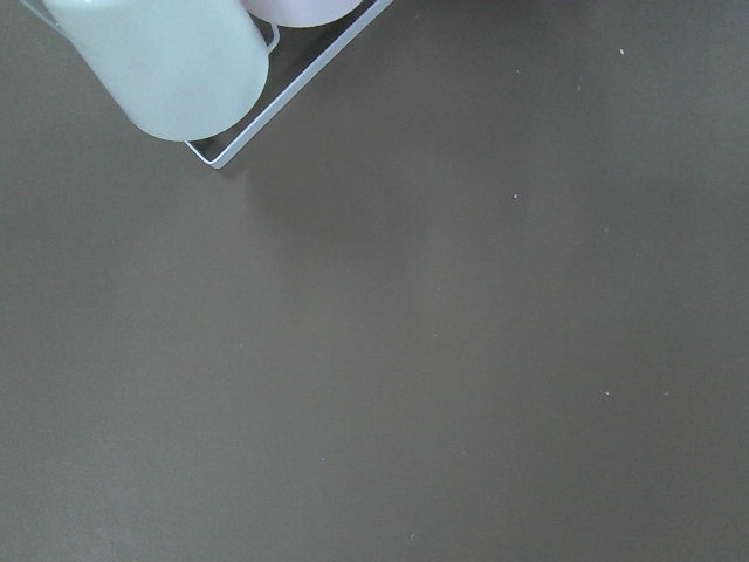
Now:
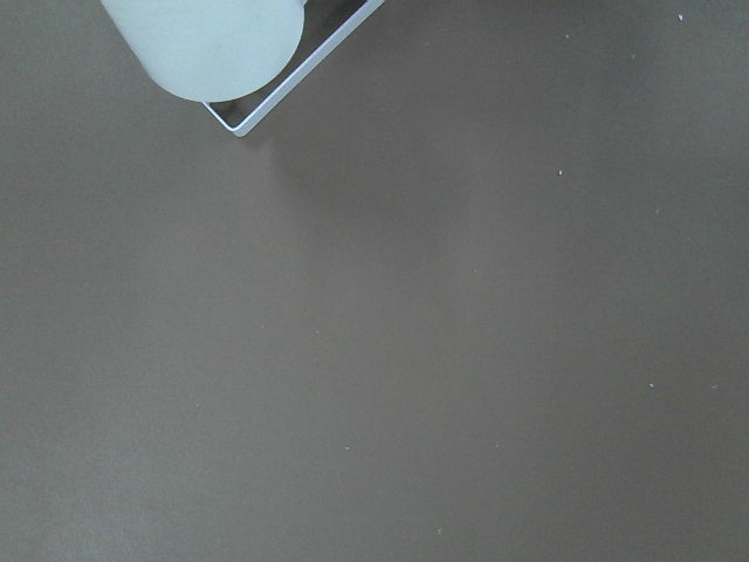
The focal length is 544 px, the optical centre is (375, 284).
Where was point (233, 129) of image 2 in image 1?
[210, 162]
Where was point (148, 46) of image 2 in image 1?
[124, 94]
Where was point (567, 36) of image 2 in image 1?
[517, 71]
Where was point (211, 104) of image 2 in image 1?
[191, 142]
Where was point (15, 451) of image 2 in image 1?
[7, 469]
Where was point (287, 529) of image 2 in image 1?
[267, 539]
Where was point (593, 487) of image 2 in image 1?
[556, 492]
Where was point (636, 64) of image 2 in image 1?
[582, 96]
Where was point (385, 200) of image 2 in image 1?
[354, 225]
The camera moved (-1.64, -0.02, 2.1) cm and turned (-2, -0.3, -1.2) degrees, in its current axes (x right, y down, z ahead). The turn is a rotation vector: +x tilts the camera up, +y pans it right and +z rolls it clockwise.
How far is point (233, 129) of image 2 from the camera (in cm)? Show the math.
In image 1: (210, 162)
Lens distortion: small
With the camera's turn undone = (210, 162) rotated by (2, 0.3, 1.2) degrees = (215, 139)
Shift in x = 215 - 233 = -18 px
Pixels from centre = 215 - 375 = -160 px
Depth = (focal length * move right - pixels from centre * move ahead) / shift = (544 * (-1.64) - (-160) * 2.1) / (-18) = (-892.16 - (-336)) / (-18) = -556.16 / (-18) = 30.9 cm
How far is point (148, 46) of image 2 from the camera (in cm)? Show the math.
In image 1: (124, 94)
Lens distortion: small
With the camera's turn undone = (124, 94) rotated by (2, 0.3, 1.2) degrees = (128, 68)
Shift in y = 68 - 46 = 22 px
Pixels from centre = 68 - 284 = -216 px
Depth = (focal length * move down - pixels from centre * move ahead) / shift = (544 * (-0.02) - (-216) * 2.1) / 22 = (-10.88 - (-453.6)) / 22 = 442.72 / 22 = 20.1 cm
